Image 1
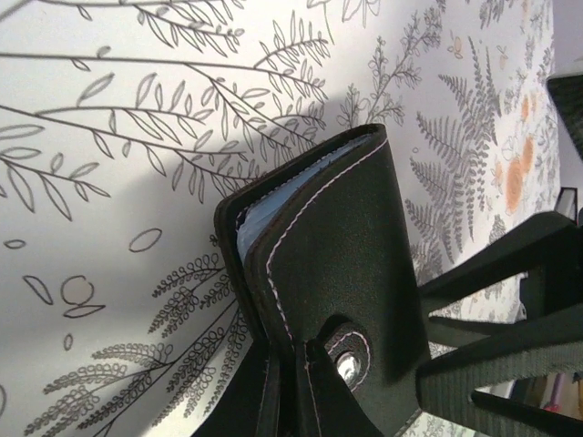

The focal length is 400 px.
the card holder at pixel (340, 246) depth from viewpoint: 107 millimetres
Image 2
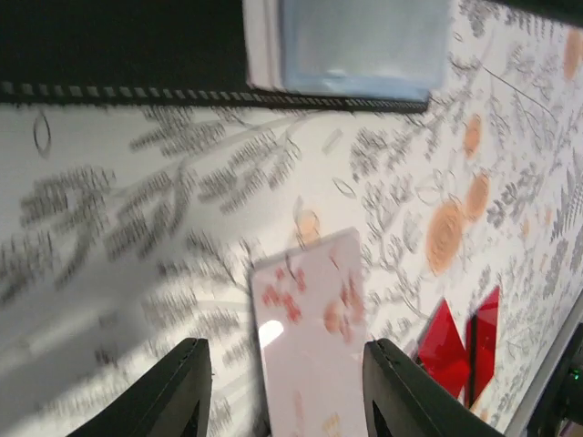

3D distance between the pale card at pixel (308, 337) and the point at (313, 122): 74 millimetres
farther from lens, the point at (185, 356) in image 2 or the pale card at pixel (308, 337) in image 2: the pale card at pixel (308, 337) in image 2
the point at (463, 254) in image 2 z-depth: 230 millimetres
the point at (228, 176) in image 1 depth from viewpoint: 99 millimetres
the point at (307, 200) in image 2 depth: 132 millimetres
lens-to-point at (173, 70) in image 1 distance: 85 millimetres
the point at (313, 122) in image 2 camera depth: 128 millimetres
